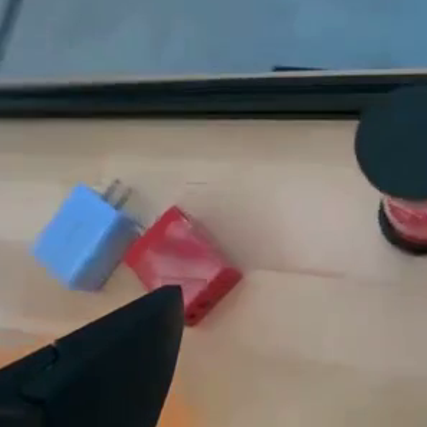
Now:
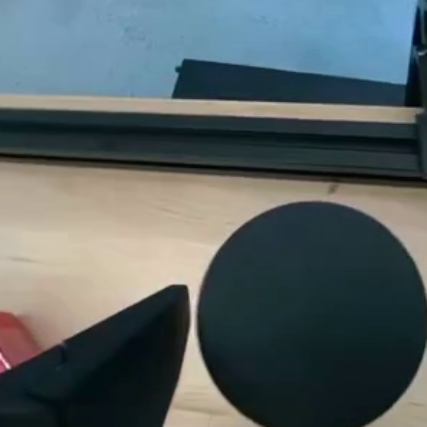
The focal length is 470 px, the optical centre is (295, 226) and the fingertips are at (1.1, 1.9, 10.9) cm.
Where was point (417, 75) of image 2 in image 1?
out of view
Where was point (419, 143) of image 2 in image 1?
out of view
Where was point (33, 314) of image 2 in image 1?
[208, 218]
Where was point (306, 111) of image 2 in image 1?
[388, 72]
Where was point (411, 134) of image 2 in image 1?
out of view
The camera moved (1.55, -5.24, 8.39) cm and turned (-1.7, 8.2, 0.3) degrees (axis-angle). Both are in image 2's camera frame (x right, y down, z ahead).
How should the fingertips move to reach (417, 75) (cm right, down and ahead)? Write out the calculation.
Match in image 1: out of view, so can't triangulate
Depth by eye ≈ 19.2 cm
Right of the camera = (x - centre x) * depth / focal length = (417 - 295) * 19.2 / 470 = 5.0 cm
Down from the camera = (y - centre y) * depth / focal length = (75 - 226) * 19.2 / 470 = -6.2 cm
Offset = (right, down, depth) - fingertips = (5.0, -6.2, 19.2) - (1.1, 1.9, 10.9) = (3.9, -8.1, 8.3) cm
Is that point where the fingertips would close? no
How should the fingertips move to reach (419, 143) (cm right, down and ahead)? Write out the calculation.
Match in image 1: out of view, so can't triangulate
Depth by eye ≈ 17.7 cm
Right of the camera = (x - centre x) * depth / focal length = (419 - 295) * 17.7 / 470 = 4.7 cm
Down from the camera = (y - centre y) * depth / focal length = (143 - 226) * 17.7 / 470 = -3.1 cm
Offset = (right, down, depth) - fingertips = (4.7, -3.1, 17.7) - (1.1, 1.9, 10.9) = (3.6, -5.0, 6.8) cm
Is that point where the fingertips would close? no
